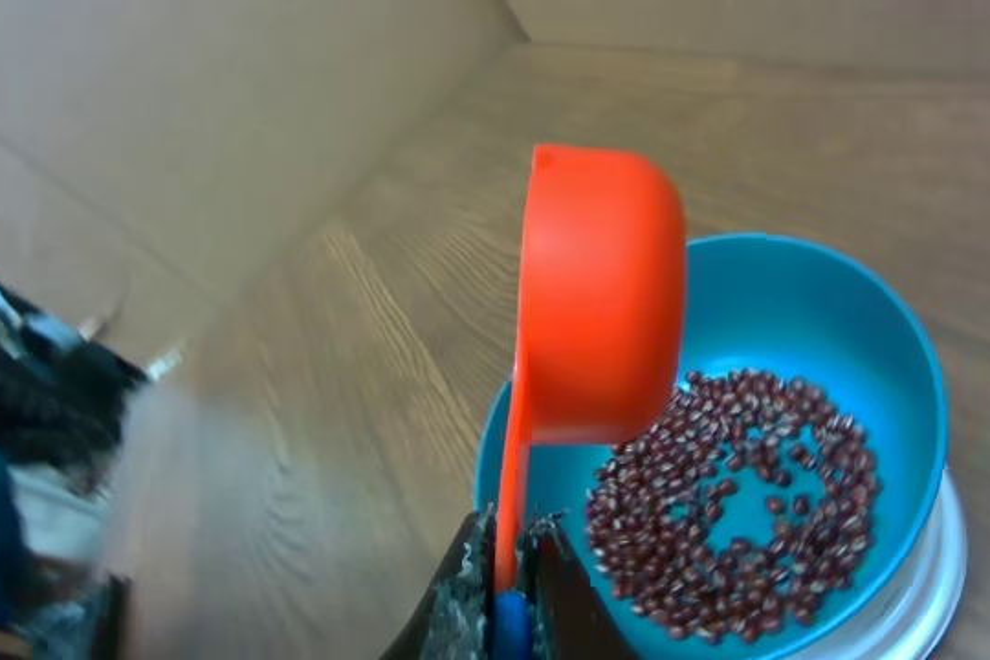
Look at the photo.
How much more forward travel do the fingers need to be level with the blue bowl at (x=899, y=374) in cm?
10.5
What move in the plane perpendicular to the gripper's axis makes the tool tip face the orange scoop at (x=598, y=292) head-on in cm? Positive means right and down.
(1.1, -3.7)
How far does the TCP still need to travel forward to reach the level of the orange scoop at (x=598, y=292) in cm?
1.7
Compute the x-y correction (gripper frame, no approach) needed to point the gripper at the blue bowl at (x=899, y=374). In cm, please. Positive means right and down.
(12.6, 2.7)
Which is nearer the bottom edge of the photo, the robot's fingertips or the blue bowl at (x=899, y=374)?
the robot's fingertips
